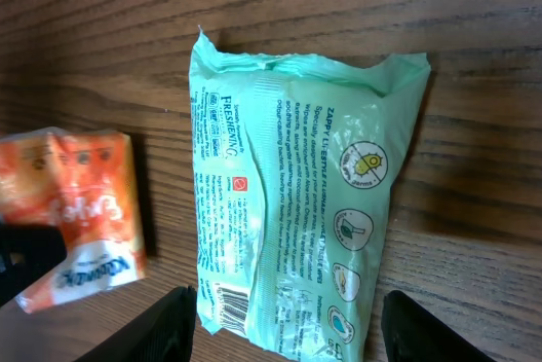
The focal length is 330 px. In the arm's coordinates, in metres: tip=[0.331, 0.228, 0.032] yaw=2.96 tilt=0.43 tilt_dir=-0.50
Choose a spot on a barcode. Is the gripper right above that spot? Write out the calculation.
Barcode: at (235, 306)
Going straight down, the gripper lands at: (313, 273)
Error right in the picture ≈ -0.037 m
Error up in the picture ≈ -0.028 m
Picture right, in the arm's axes = (cos(yaw), sin(yaw)) = (cos(2.96), sin(2.96)) = (-0.984, 0.181)
Picture up, in the arm's axes = (-sin(yaw), cos(yaw)) = (-0.181, -0.984)
Move = error right * picture right + error up * picture up = -0.037 * (-0.984, 0.181) + (-0.028) * (-0.181, -0.984) = (0.041, 0.021) m
Target = tip + move = (0.331, 0.228) + (0.041, 0.021) = (0.372, 0.249) m
Distance to move = sqrt(0.041^2 + 0.021^2) = 0.046 m
Lined up (within 0.02 m)? 0.046 >= 0.02, so no
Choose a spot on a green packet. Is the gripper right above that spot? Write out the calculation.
Green packet: at (295, 176)
Going straight down, the gripper lands at: (313, 273)
Error right in the picture ≈ -0.007 m
Error up in the picture ≈ 0.033 m
Picture right, in the arm's axes = (cos(yaw), sin(yaw)) = (cos(2.96), sin(2.96)) = (-0.984, 0.181)
Picture up, in the arm's axes = (-sin(yaw), cos(yaw)) = (-0.181, -0.984)
Move = error right * picture right + error up * picture up = -0.007 * (-0.984, 0.181) + 0.033 * (-0.181, -0.984) = (0.001, -0.034) m
Target = tip + move = (0.331, 0.228) + (0.001, -0.034) = (0.332, 0.194) m
Distance to move = sqrt(0.001^2 + (-0.034)^2) = 0.034 m
Lined up (within 0.02 m)? 0.034 >= 0.02, so no
